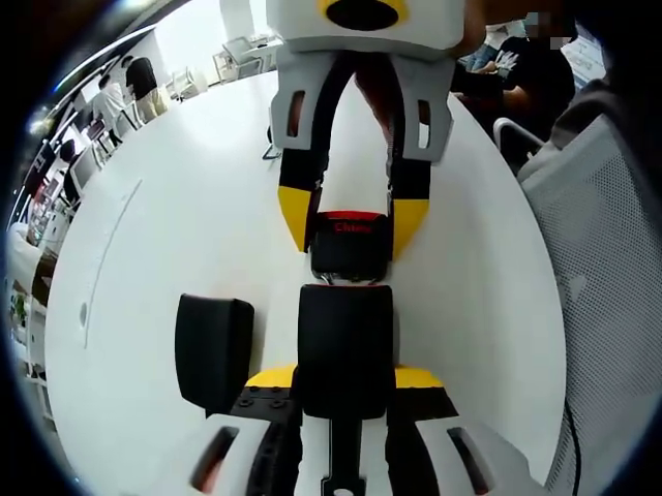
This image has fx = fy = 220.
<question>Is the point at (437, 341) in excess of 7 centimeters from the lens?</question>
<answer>yes</answer>
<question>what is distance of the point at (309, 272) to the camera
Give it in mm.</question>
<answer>approximately 149 millimeters</answer>
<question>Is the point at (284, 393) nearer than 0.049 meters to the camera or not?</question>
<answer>no</answer>
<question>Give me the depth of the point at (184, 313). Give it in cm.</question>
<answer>approximately 10.8 centimeters</answer>
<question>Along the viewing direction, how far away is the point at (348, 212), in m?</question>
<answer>approximately 0.138 meters</answer>
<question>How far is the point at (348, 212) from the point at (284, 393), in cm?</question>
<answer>approximately 10.9 centimeters</answer>
